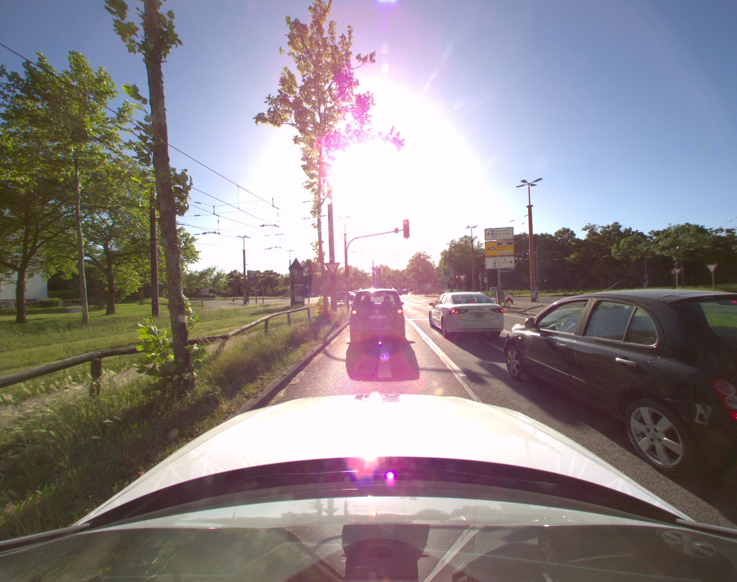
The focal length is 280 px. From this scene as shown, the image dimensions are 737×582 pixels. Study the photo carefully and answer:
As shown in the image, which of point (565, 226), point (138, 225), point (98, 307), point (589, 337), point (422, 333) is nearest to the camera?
point (589, 337)

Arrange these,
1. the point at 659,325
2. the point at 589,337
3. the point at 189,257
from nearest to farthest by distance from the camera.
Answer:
the point at 659,325 < the point at 589,337 < the point at 189,257

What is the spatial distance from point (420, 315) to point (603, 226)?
69616 mm

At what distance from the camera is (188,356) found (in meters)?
3.72

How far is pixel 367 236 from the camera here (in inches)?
704

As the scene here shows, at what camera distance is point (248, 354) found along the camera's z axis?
5370 millimetres

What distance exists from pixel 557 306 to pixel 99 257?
39502 mm

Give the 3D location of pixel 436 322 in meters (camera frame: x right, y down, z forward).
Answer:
(2.39, 1.24, 10.46)

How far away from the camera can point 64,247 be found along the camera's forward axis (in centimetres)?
2430

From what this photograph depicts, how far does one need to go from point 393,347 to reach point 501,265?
17.8 m

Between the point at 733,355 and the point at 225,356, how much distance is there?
239 inches

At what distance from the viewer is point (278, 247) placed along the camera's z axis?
22.3m

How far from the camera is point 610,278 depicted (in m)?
58.7

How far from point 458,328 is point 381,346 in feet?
7.92

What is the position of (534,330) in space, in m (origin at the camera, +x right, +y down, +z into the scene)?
(2.46, 0.61, 4.20)

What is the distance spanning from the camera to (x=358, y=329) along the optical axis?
26.6 ft

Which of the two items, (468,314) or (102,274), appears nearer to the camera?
(468,314)

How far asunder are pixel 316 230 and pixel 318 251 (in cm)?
101

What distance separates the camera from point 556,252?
59703mm

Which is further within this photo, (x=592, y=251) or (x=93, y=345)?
(x=592, y=251)

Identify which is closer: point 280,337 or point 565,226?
point 280,337

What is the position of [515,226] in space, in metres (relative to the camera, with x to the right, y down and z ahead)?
(11.25, -4.94, 21.93)

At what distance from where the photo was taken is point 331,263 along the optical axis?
48.1ft
